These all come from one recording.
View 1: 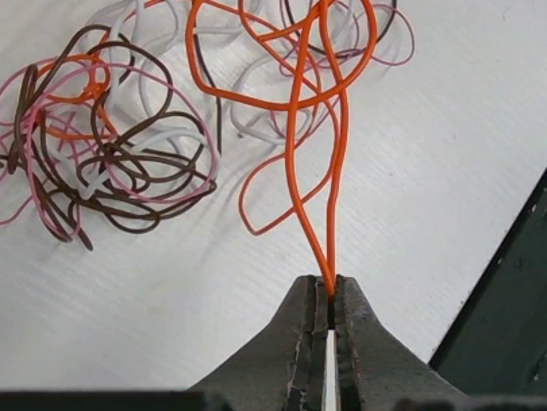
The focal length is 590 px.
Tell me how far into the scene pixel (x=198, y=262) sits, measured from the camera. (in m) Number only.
0.277

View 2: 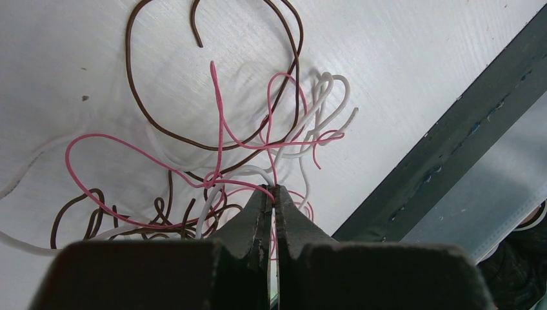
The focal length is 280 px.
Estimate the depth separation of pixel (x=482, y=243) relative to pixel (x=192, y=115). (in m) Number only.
0.421

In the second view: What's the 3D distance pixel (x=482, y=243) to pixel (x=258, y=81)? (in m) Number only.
0.639

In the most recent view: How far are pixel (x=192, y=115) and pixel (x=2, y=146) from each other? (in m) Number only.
0.081

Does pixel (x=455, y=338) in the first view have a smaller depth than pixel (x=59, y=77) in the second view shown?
no

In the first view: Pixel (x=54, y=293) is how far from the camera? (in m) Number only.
0.258

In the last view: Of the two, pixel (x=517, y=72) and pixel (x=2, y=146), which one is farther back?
pixel (x=517, y=72)

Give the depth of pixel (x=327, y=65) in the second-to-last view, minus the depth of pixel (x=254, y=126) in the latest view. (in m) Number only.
0.124

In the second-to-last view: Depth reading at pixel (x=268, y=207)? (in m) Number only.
0.287

